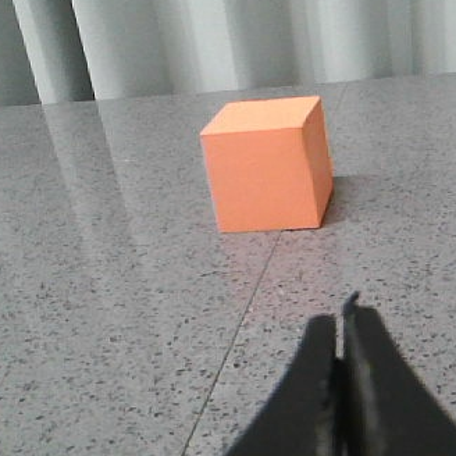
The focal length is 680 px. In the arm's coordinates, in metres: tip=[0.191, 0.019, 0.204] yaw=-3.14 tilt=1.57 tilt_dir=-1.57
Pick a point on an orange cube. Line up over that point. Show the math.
Orange cube: pixel (264, 164)
Spot straight below the gripper: below the picture
Error right in the picture ≈ -0.051 m
Error up in the picture ≈ 0.263 m
Picture right, in the arm's axes = (cos(yaw), sin(yaw)) = (cos(-3.14), sin(-3.14)) = (-1.000, -0.002)
Picture up, in the arm's axes = (-sin(yaw), cos(yaw)) = (0.002, -1.000)
Move = error right * picture right + error up * picture up = -0.051 * (-1.000, -0.002) + 0.263 * (0.002, -1.000) = (0.052, -0.263) m
New position = tip + move = (0.191, 0.019) + (0.052, -0.263) = (0.243, -0.244) m
Length of the move = sqrt(0.052^2 + (-0.263)^2) = 0.268 m
Lined up before moving (within 0.02 m)? 0.268 >= 0.02, so no
